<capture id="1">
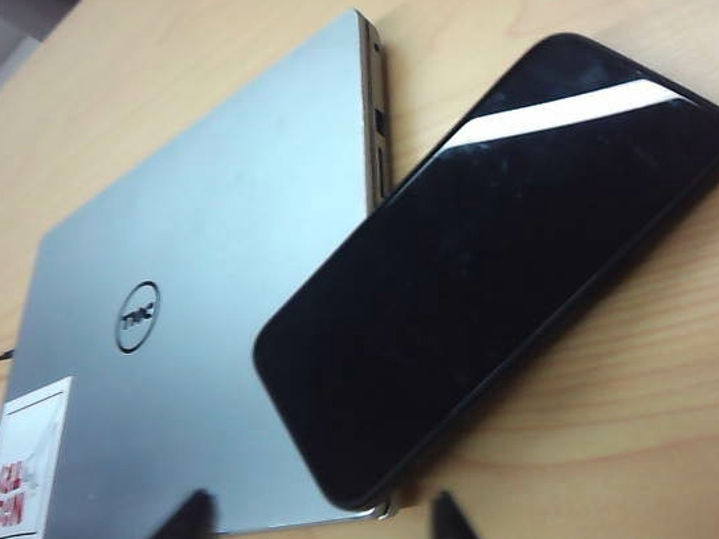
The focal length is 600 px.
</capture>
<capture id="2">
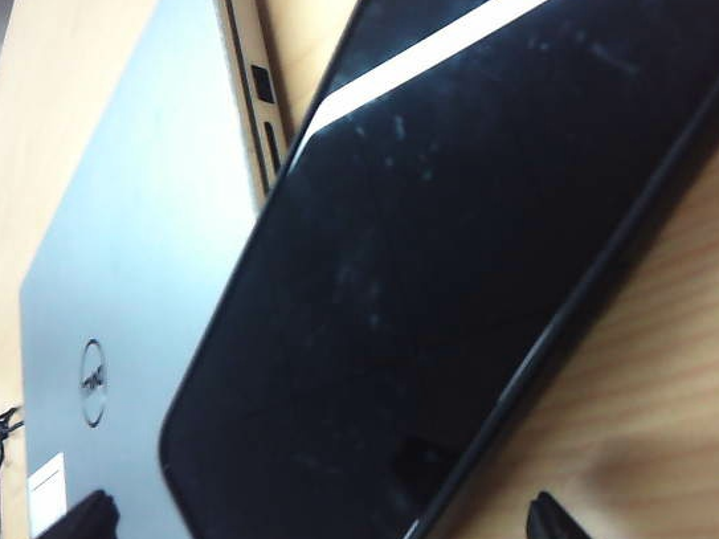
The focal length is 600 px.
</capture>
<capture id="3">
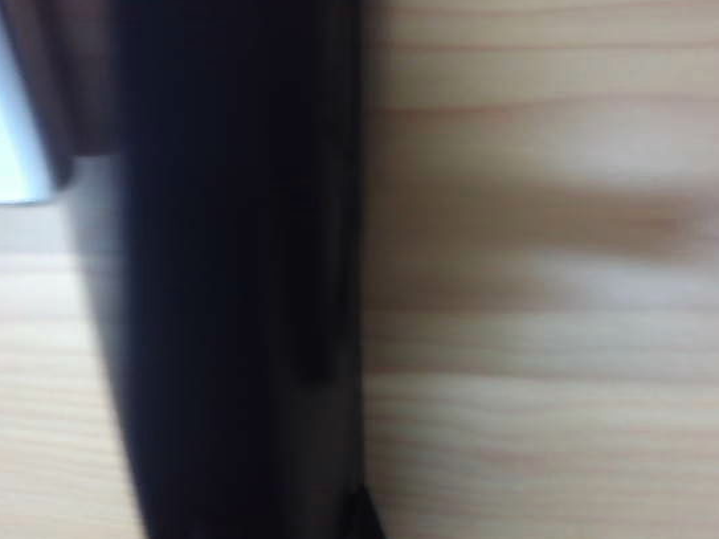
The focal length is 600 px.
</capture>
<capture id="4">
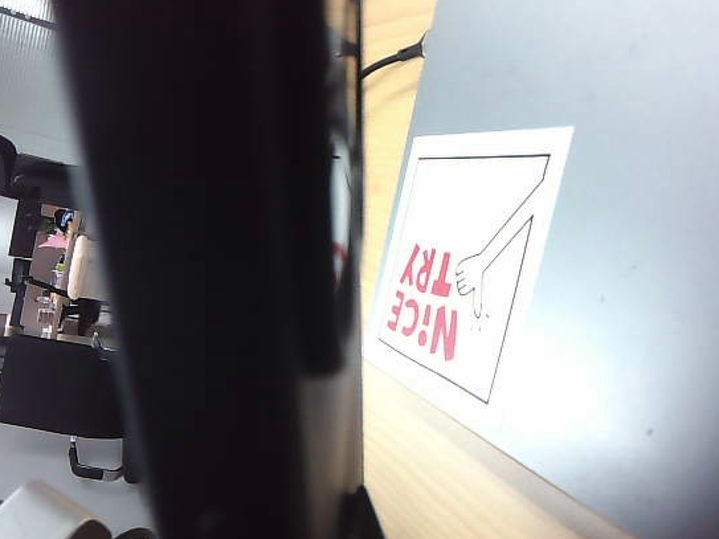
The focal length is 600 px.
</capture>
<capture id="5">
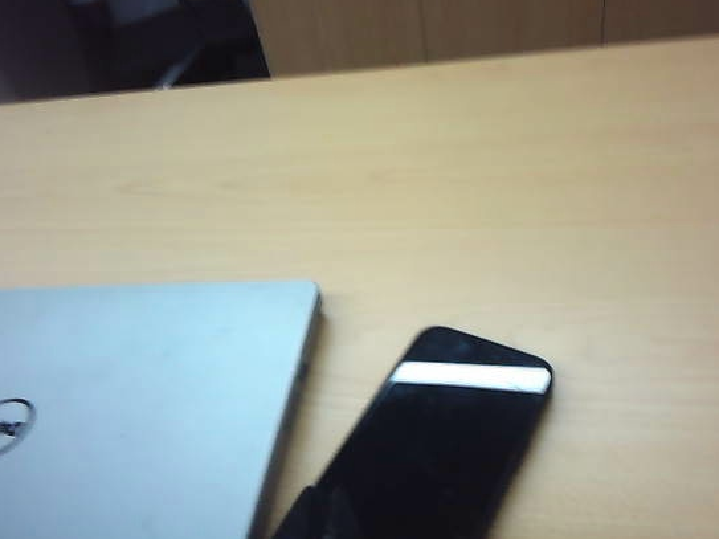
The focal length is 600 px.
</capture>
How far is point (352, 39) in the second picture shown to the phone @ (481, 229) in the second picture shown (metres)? 0.057
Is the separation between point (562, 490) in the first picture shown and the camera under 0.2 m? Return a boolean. True
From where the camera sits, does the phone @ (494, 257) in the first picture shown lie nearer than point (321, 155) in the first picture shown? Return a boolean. True
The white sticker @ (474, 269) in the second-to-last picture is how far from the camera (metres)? 0.199
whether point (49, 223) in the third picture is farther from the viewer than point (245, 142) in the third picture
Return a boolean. True
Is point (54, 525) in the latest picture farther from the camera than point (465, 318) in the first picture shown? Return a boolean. True
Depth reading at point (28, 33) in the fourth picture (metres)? 4.182
